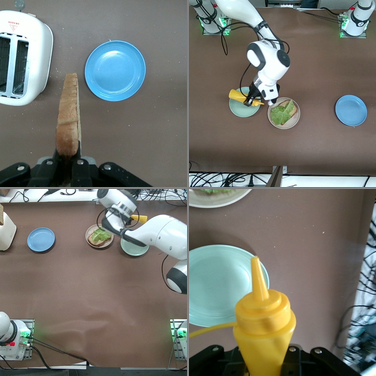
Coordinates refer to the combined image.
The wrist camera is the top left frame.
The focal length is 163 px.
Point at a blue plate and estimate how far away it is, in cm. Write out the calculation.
Location: (115, 69)
Endpoints: (84, 71), (145, 71)
Span in the image = 145 - 84 = 61 px
Physical span ~ 20.0 cm
Depth = focal length * physical span / span in the image = 163 * 20.0 / 61 = 53.4 cm
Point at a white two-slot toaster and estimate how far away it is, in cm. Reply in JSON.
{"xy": [37, 40], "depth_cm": 36.4}
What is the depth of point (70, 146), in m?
0.13
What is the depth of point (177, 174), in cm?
65.2
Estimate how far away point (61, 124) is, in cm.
13.8
